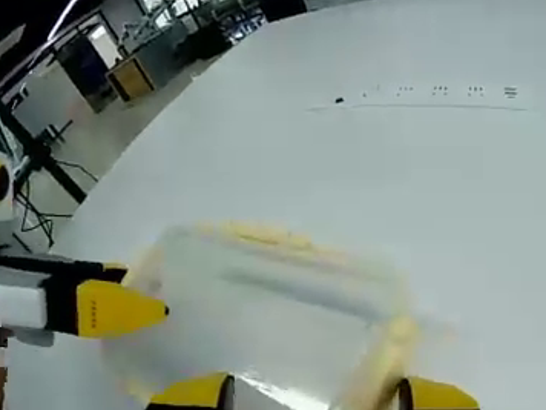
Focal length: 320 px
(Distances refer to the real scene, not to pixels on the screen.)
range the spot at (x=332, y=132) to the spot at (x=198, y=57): 528.9 cm
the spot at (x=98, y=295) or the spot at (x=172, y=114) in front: the spot at (x=98, y=295)
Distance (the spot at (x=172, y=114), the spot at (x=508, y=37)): 66.8 cm
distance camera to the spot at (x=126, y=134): 373.3 cm
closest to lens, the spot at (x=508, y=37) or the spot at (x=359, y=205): the spot at (x=359, y=205)
